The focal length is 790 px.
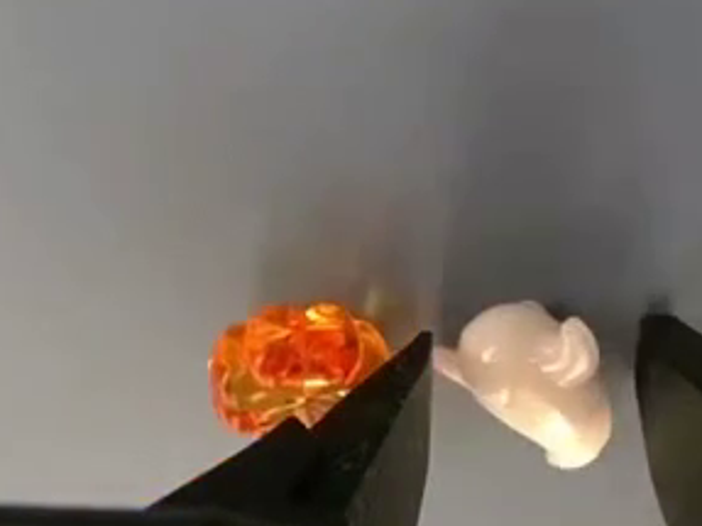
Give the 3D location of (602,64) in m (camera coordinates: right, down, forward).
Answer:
(0.029, -0.023, 0.088)

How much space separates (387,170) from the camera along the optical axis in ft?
0.333

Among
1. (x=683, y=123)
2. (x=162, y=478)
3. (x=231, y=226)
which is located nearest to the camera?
(x=683, y=123)

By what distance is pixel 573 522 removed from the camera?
0.126 meters

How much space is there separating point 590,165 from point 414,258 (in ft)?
0.088

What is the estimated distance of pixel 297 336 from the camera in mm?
102

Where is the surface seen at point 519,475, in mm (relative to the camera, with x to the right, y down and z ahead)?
(27, 33, 123)

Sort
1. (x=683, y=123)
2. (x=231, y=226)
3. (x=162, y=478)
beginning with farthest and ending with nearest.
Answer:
(x=162, y=478)
(x=231, y=226)
(x=683, y=123)

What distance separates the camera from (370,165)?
0.333 feet

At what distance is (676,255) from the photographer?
0.098 meters

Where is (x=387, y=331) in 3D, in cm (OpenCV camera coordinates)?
(0.6, 1.0, 11.4)

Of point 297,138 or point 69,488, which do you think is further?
point 69,488

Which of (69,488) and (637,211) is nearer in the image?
(637,211)

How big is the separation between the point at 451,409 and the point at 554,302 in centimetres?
2.4

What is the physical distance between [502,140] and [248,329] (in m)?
0.040

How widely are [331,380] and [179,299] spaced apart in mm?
31

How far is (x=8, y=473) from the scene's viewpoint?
149 millimetres

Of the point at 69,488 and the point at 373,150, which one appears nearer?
the point at 373,150

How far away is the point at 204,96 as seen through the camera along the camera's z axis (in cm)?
10.2

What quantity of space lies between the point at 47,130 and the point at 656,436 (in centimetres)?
8.8

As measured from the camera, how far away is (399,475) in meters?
0.079

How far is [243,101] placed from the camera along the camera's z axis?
0.331 ft

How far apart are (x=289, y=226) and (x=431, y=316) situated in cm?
2.3
